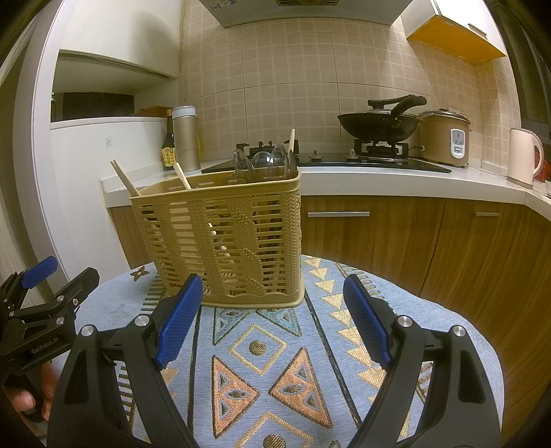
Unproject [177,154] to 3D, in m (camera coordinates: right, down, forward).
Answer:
(-0.277, -0.202, 0.543)

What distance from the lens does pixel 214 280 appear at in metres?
0.223

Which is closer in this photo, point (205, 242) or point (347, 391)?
point (347, 391)

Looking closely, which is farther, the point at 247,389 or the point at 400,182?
the point at 400,182

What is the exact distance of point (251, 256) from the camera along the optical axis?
0.205 metres

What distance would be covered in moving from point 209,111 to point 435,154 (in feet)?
3.562

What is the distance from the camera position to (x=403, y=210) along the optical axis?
17.07 inches

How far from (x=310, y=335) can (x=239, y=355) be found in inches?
2.88

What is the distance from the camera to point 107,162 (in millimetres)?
522

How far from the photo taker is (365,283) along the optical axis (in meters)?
0.247

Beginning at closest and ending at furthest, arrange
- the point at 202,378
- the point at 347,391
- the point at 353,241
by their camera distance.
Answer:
the point at 347,391 → the point at 202,378 → the point at 353,241

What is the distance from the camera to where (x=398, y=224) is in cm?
45.1

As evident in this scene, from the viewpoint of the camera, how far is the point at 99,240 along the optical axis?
49.7 cm

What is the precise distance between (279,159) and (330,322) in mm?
188

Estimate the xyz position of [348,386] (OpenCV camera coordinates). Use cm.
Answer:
(6.3, 13.7, 13.2)

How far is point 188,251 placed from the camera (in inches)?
8.26

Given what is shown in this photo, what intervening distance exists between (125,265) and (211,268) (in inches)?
24.46

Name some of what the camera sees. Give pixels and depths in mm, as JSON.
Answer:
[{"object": "basket", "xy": [224, 238], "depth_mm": 197}]
